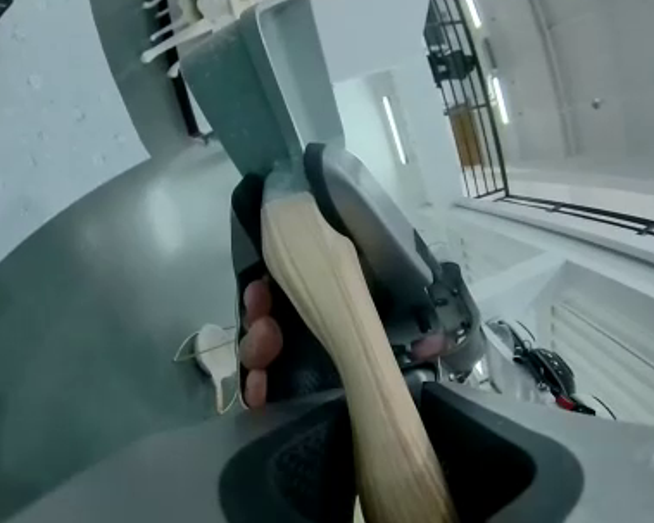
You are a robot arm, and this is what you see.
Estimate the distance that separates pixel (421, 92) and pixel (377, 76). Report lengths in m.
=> around 0.90 m
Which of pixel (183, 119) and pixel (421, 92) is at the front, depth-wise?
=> pixel (183, 119)
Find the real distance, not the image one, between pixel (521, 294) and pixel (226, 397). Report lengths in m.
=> around 1.93 m
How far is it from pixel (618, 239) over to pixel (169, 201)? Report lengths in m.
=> around 3.17 m
